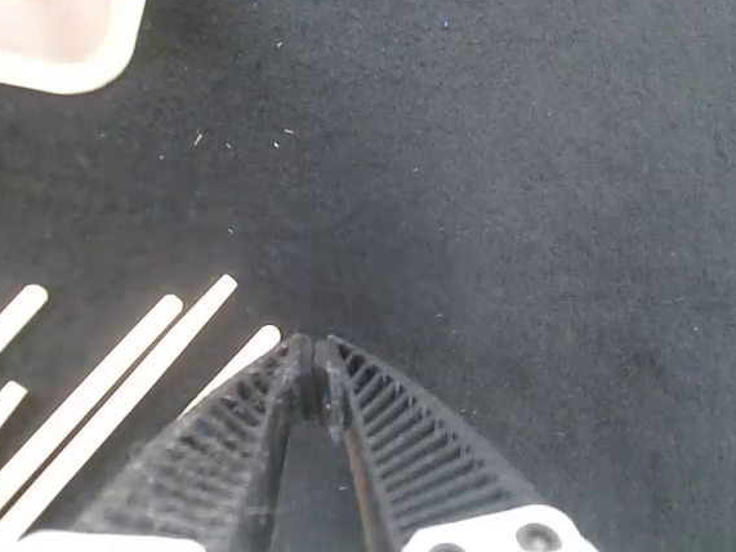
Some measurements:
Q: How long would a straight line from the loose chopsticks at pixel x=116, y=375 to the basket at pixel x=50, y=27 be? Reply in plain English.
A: The segment joining the loose chopsticks at pixel x=116, y=375 and the basket at pixel x=50, y=27 has a length of 10 cm.
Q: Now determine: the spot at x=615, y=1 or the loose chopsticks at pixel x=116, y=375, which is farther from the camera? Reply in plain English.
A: Of the spot at x=615, y=1 and the loose chopsticks at pixel x=116, y=375, the camera is farther from the spot at x=615, y=1.
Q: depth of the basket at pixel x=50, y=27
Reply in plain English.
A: In camera coordinates, the basket at pixel x=50, y=27 has a depth of 17 cm.
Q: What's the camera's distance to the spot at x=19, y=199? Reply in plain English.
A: The depth of the spot at x=19, y=199 is 16 cm.
